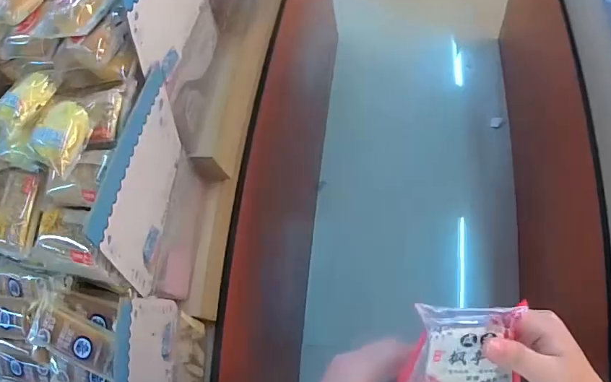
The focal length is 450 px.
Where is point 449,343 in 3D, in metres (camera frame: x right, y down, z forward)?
(0.091, 0.103, 0.271)

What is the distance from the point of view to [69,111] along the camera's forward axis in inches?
18.11

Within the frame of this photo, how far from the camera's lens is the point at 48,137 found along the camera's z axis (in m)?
0.446

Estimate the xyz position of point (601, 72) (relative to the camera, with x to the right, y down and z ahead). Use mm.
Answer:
(611, -243, 752)

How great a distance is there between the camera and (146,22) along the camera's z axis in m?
0.498

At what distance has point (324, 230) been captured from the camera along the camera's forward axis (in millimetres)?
1639

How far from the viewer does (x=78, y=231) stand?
481 millimetres

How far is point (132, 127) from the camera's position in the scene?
19.87 inches

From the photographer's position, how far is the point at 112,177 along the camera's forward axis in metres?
0.469

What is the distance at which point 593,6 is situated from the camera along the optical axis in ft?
2.546

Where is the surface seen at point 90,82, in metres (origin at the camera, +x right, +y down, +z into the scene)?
(-0.301, -0.137, 0.545)

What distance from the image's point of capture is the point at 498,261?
5.102 ft
